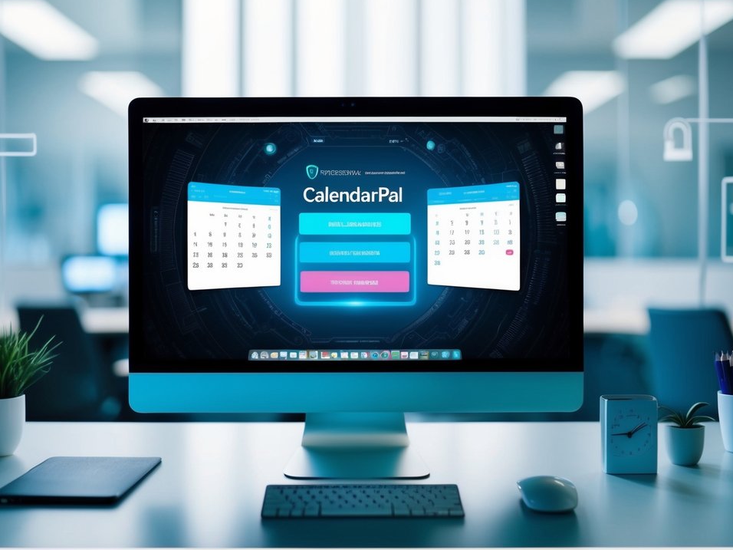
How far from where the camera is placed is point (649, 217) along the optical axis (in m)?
4.16

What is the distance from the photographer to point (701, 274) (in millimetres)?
3837

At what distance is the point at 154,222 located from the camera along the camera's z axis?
3.74 feet

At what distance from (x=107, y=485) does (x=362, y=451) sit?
0.42 metres

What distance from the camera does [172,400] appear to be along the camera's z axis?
1125mm

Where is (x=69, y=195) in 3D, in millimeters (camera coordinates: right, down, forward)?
(-1880, -499, 4203)

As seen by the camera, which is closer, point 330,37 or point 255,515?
point 255,515

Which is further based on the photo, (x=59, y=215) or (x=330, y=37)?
(x=59, y=215)

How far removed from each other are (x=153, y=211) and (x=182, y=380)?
294 millimetres

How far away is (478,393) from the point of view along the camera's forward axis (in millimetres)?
1130

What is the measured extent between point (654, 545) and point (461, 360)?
1.39 ft

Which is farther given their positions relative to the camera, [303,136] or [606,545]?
[303,136]

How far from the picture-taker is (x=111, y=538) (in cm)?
81

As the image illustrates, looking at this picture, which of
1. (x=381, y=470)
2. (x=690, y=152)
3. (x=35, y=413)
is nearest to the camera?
(x=381, y=470)

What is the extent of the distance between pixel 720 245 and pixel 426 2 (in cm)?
210

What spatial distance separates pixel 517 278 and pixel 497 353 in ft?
0.43

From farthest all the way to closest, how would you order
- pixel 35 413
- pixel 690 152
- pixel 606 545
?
pixel 690 152
pixel 35 413
pixel 606 545

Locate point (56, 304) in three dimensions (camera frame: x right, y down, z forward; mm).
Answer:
(-1417, 137, 3021)

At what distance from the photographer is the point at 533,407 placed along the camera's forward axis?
113 cm

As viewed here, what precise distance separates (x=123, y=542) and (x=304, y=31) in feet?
10.2

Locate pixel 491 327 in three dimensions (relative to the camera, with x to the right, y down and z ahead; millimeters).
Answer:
(213, 90, 1146)

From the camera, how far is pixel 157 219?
1141mm

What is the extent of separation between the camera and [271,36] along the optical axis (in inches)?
137
